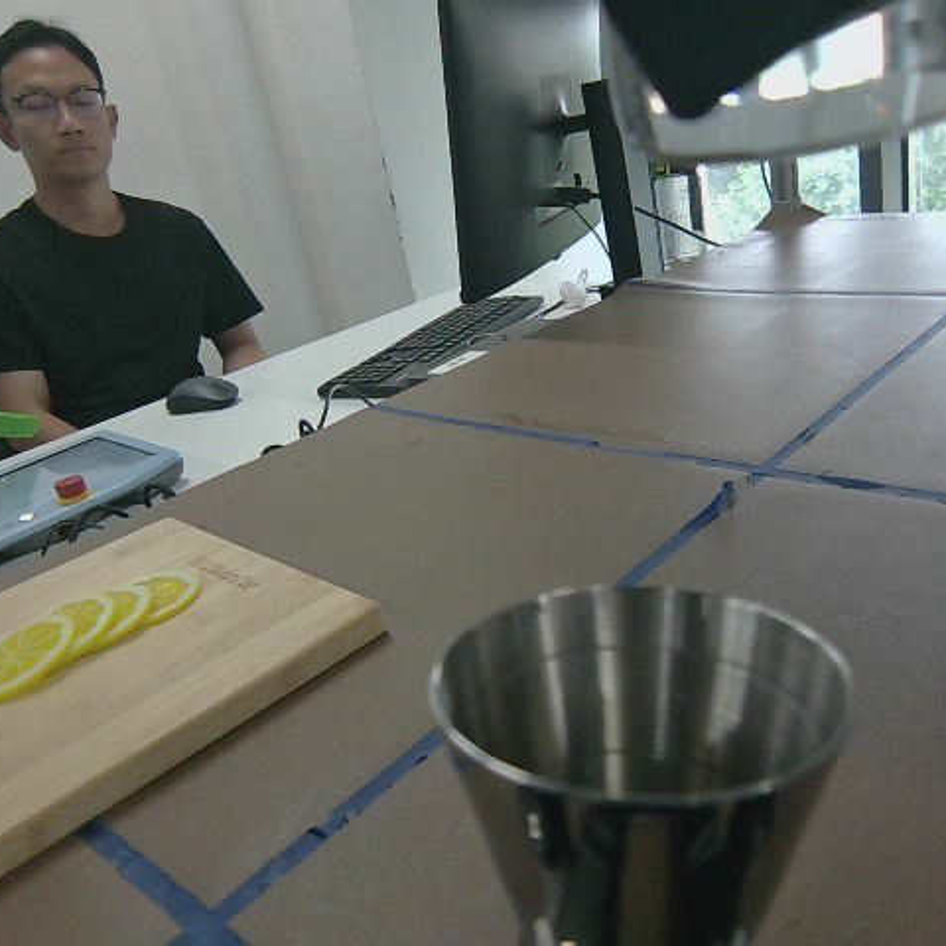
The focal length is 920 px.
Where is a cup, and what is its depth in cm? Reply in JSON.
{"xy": [647, 738], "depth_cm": 12.7}
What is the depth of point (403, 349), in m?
1.357
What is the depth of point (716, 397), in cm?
71.3
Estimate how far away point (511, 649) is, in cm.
12.0
